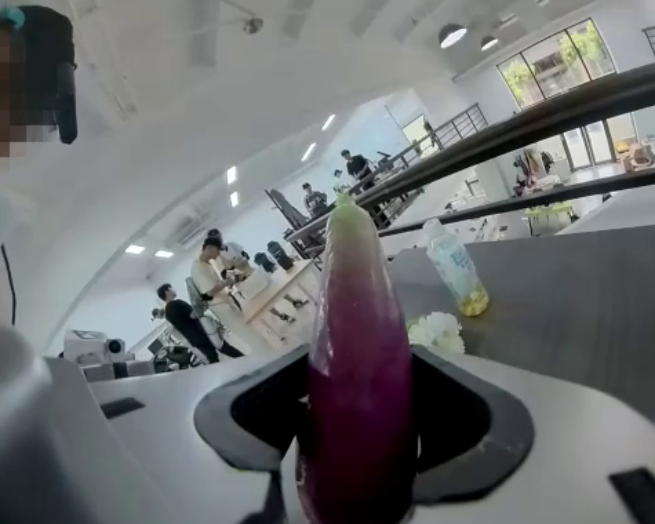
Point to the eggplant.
(359, 384)

